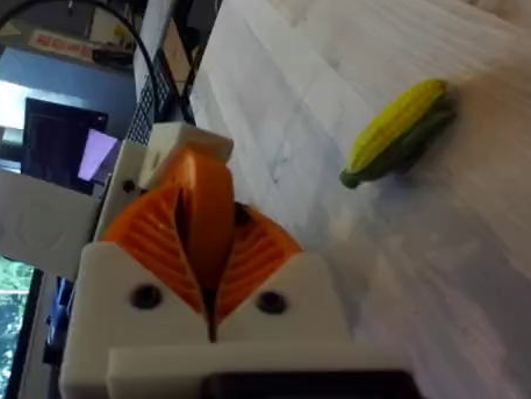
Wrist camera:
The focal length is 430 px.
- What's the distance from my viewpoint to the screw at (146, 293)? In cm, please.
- 14.5 centimeters
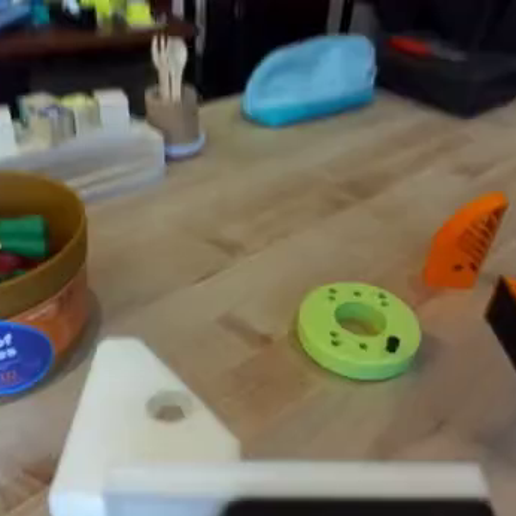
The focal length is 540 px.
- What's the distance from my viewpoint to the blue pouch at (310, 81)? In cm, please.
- 72.5 centimeters
